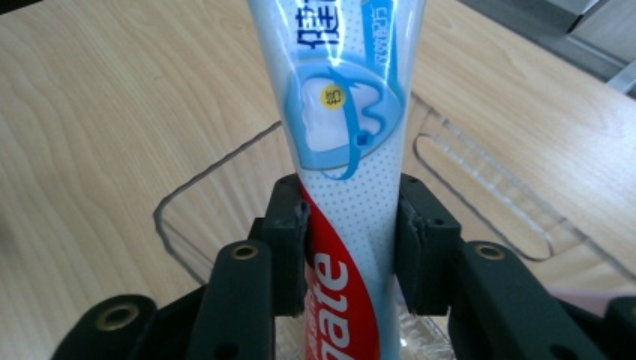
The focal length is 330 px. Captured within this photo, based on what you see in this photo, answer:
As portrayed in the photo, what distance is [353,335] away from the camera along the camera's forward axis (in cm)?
8.7

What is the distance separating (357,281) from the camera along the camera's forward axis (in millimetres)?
84

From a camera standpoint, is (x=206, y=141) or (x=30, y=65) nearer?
(x=206, y=141)

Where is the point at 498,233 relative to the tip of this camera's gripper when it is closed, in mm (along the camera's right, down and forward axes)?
(106, 27, 93)

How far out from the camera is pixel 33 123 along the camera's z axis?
0.828 feet

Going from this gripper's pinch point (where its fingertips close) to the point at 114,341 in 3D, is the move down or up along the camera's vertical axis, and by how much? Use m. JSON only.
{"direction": "down", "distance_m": 0.019}

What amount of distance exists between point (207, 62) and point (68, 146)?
127 millimetres

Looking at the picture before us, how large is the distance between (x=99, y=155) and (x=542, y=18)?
159.6cm

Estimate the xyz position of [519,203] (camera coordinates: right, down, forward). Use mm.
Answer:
(135, 16, 217)

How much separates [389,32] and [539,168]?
217 mm

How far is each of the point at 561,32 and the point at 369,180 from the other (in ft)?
5.22

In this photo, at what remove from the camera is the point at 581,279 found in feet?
0.63

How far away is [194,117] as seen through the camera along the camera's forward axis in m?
0.25

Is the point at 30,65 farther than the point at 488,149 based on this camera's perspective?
Yes

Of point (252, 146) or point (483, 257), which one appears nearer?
point (483, 257)

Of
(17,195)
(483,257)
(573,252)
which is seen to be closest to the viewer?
(483,257)

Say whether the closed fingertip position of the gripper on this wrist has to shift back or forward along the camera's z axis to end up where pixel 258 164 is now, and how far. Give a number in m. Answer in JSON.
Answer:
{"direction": "forward", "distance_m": 0.120}

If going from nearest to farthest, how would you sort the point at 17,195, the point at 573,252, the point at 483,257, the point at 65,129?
the point at 483,257 → the point at 573,252 → the point at 17,195 → the point at 65,129

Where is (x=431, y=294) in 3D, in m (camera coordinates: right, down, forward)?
(0.027, 0.027, 0.076)

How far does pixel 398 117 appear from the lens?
0.246 ft

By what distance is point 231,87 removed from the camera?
27.0cm

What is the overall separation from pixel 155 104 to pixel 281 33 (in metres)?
0.23

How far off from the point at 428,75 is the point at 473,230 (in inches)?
5.52

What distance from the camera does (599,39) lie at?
3.997 feet

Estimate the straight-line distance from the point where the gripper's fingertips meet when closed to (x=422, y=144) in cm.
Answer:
14.9

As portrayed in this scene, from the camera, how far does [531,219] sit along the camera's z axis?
0.690ft

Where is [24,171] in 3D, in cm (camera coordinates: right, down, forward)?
(-20.8, -0.6, 23.0)
